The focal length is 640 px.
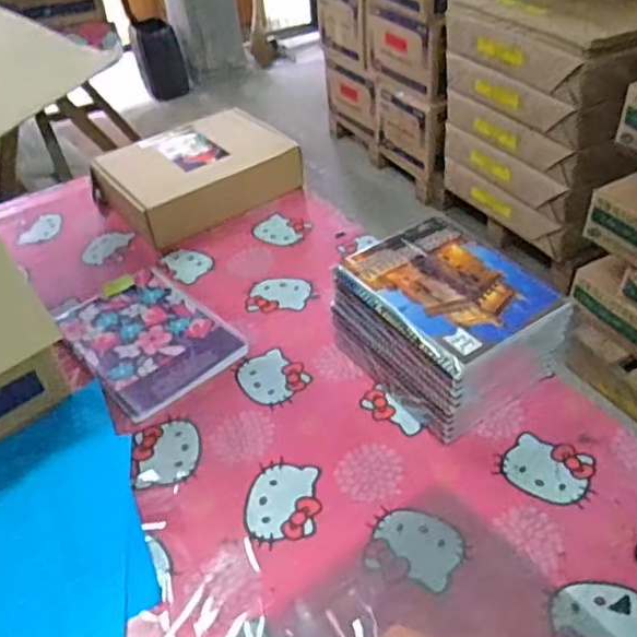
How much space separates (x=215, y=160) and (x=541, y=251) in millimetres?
1334

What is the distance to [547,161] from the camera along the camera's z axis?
71.83 inches

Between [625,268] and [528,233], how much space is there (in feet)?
1.533

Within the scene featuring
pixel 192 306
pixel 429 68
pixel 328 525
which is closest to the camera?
pixel 328 525

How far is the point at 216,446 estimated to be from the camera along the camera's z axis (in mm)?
680

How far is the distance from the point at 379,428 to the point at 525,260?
1590 mm

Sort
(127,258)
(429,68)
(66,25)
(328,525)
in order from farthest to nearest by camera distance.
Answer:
(429,68), (66,25), (127,258), (328,525)

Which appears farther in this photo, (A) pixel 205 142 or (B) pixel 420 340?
(A) pixel 205 142

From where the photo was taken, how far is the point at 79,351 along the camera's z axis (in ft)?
2.566

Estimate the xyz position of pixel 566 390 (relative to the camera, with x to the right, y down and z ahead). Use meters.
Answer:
(0.265, 0.076, 0.685)

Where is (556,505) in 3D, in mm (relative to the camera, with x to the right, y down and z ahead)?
(220, 172, 596)

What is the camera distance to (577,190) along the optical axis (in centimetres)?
176.4

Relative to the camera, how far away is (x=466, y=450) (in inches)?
25.44

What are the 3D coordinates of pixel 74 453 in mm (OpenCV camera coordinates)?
(-252, 139, 679)

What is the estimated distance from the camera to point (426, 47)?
2105 millimetres

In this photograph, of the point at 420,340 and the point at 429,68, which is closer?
the point at 420,340

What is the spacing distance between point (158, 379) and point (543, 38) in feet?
4.602

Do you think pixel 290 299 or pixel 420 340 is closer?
pixel 420 340

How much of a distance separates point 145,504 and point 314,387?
214mm

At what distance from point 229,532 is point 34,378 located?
26.9cm

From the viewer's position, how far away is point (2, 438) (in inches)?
27.38

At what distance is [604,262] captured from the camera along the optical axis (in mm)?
1627

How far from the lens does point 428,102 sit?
2228 mm
